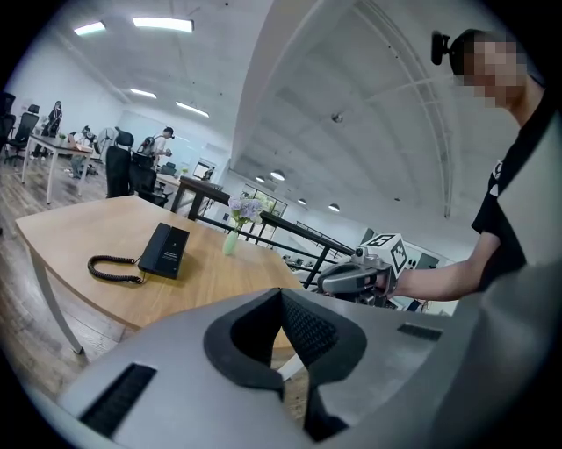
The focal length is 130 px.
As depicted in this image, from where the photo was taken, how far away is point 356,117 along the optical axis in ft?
6.588

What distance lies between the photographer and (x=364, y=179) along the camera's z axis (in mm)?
3777

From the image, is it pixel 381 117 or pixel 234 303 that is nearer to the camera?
pixel 234 303

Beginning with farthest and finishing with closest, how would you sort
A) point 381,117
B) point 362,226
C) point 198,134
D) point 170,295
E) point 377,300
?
point 362,226 > point 198,134 > point 381,117 > point 170,295 > point 377,300

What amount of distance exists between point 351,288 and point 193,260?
53.7 centimetres

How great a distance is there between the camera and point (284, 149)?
4.147 meters

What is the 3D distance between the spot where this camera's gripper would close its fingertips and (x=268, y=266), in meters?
0.673

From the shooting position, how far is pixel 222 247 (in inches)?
27.45

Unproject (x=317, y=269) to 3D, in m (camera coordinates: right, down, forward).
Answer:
(0.455, 0.548, 1.540)

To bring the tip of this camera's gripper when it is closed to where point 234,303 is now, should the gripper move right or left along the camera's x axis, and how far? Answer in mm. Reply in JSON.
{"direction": "left", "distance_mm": 36}

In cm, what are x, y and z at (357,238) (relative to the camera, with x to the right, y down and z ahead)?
(387.5, 66.0, 605.2)

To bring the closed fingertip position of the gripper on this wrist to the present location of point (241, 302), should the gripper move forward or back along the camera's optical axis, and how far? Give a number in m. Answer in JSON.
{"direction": "back", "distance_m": 0.033}

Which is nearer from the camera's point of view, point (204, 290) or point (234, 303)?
point (234, 303)

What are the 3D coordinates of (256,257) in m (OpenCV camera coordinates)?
(-0.142, 0.200, 0.793)

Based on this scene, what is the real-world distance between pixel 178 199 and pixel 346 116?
10.485 feet

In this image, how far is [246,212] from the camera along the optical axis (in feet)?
1.834

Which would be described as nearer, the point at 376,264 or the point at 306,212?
the point at 376,264

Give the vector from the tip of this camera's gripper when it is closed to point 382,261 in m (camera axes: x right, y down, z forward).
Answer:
(0.187, 0.017, 0.101)

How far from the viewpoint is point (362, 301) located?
219 millimetres

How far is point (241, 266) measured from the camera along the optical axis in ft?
2.017

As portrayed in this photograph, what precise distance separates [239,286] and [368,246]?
1.452 ft

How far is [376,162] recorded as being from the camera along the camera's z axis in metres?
2.921

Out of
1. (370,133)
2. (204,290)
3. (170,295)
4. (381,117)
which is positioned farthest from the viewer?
(370,133)

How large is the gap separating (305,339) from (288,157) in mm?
5105

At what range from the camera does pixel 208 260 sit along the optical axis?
52.0cm

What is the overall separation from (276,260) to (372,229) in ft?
22.865

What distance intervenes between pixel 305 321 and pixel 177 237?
1.642ft
